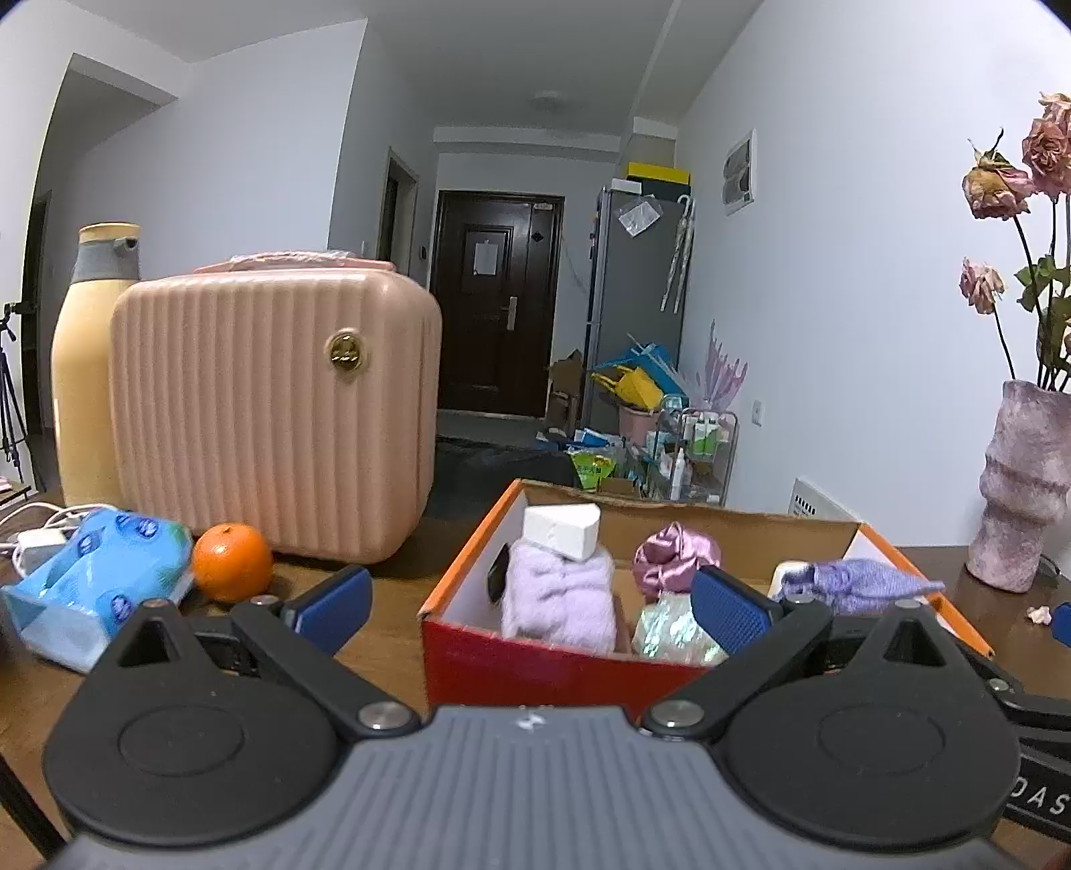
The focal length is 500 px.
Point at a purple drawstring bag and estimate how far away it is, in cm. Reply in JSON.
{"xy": [856, 587], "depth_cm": 22.7}
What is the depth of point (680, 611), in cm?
27.2
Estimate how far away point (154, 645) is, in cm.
7.2
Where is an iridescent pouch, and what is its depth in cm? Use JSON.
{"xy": [669, 633], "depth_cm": 26.1}
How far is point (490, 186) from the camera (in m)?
4.12
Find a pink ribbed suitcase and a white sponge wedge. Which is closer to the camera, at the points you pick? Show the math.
Pink ribbed suitcase: at (274, 415), depth ~ 33.4 cm
White sponge wedge: at (560, 530), depth ~ 26.9 cm
Compare the depths: 26.9 < 33.4
Closer to the camera: white sponge wedge
